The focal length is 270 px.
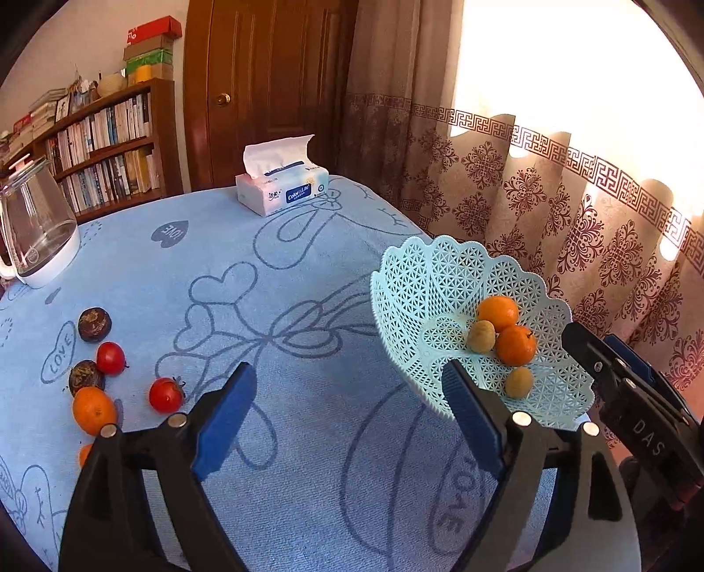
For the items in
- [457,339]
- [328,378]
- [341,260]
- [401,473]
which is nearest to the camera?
[401,473]

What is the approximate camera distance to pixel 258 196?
0.35 metres

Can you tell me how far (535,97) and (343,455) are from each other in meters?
0.73

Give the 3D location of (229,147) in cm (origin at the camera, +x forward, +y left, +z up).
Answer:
(110.6, 59.3, 70.5)

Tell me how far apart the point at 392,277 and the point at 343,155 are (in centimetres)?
103.1

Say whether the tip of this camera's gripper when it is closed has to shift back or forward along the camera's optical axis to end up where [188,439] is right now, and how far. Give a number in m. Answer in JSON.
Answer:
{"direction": "back", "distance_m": 0.073}

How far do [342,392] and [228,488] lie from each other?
108 millimetres

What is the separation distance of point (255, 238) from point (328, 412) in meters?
0.23

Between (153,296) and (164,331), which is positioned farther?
(153,296)

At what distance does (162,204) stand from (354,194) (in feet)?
1.16

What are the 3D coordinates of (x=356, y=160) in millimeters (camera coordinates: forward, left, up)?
(1007, -30, 525)

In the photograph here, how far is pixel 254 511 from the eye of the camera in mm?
115

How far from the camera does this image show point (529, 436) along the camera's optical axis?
56 mm

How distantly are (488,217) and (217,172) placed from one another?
1.24m

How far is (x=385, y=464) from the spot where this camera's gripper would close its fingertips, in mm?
84

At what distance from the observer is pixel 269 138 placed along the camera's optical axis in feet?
3.75

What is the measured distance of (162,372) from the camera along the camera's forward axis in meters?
0.18

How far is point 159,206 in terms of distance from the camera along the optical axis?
385 mm

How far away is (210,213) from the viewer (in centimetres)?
37.0

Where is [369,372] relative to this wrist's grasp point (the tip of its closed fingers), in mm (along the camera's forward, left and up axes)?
(74, -16, -29)

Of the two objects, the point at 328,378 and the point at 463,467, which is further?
the point at 328,378

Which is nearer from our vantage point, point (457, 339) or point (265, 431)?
point (265, 431)

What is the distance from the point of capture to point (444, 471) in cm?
14.4

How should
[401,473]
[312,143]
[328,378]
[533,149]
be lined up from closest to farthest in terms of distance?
[401,473] < [328,378] < [533,149] < [312,143]

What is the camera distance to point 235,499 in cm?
11.9

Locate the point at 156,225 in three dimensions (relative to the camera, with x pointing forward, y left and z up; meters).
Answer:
(0.340, 0.304, 0.103)

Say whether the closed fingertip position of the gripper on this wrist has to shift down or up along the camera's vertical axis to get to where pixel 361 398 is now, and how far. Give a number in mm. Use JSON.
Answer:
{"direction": "down", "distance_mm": 44}
